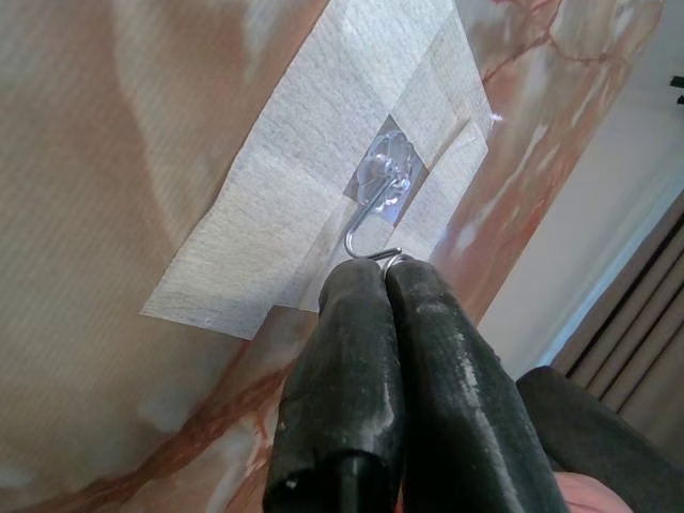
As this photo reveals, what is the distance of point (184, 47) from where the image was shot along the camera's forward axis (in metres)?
0.065

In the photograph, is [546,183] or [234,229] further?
[546,183]

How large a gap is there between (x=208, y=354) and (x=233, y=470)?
2.20 inches

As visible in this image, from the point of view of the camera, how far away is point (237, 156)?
81 millimetres

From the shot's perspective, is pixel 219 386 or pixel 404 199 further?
pixel 404 199

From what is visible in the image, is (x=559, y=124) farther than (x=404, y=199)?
Yes

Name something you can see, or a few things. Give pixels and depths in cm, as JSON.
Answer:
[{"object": "hook", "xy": [350, 237], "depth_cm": 12.0}]

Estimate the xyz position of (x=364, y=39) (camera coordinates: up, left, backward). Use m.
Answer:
(0.044, -0.005, -0.089)

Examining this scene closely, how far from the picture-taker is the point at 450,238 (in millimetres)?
176

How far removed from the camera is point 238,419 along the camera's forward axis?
122mm

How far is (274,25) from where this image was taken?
74mm

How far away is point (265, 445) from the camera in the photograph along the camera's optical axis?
14.1 centimetres

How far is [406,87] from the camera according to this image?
0.351 ft

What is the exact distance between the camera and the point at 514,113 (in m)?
0.170

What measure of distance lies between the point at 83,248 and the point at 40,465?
0.148ft

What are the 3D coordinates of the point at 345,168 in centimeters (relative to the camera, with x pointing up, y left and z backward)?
(2.0, -0.1, -10.4)
